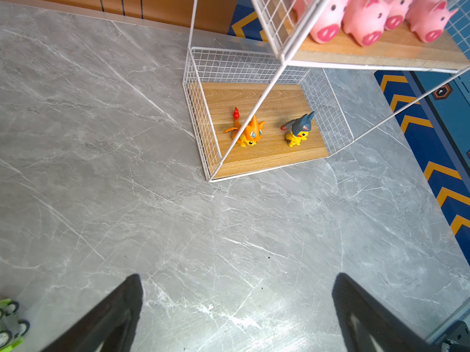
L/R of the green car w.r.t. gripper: left
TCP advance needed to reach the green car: 5 centimeters
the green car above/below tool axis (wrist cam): 13 centimeters down
